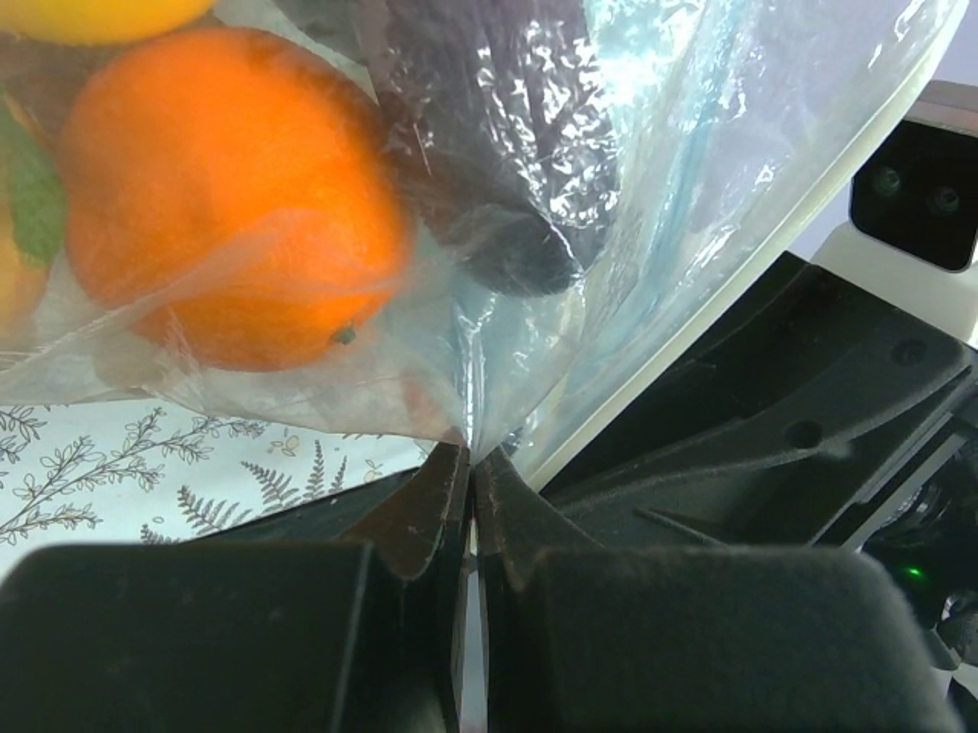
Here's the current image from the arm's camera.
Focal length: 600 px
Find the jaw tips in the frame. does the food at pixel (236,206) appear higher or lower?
The food at pixel (236,206) is higher in the frame.
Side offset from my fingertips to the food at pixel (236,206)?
The TCP must translate sideways to align with the food at pixel (236,206), by 41 millimeters left.
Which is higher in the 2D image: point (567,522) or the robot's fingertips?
The robot's fingertips are higher in the 2D image.
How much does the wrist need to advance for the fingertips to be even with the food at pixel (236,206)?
Along the tool axis, the food at pixel (236,206) sits beyond the tool tip by 8 millimeters.
